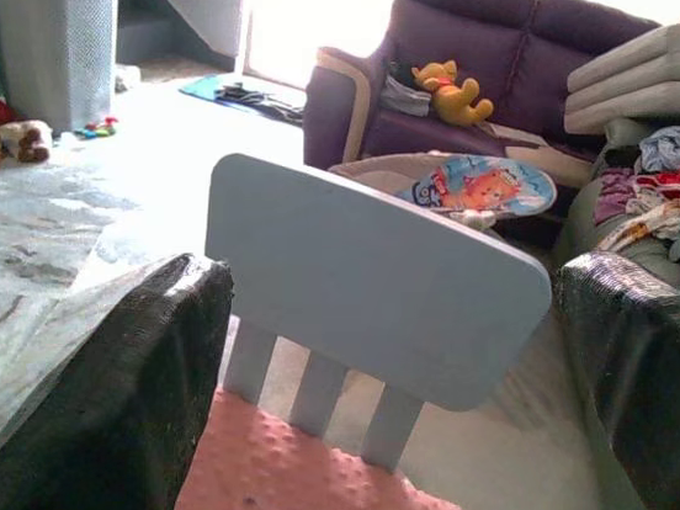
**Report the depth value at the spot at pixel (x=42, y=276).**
About 119.6 cm

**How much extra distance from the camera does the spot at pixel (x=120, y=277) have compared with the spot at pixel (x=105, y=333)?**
About 117.4 cm

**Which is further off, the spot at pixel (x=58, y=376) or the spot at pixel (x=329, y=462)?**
The spot at pixel (x=329, y=462)

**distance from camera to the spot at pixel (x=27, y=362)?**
About 100.3 cm

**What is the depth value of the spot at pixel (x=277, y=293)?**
About 53.0 cm

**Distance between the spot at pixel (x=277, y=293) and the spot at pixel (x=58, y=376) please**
About 46.6 cm

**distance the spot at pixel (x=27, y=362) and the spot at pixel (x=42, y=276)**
About 26.5 cm

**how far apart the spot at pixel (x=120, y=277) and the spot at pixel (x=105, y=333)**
About 127.7 cm

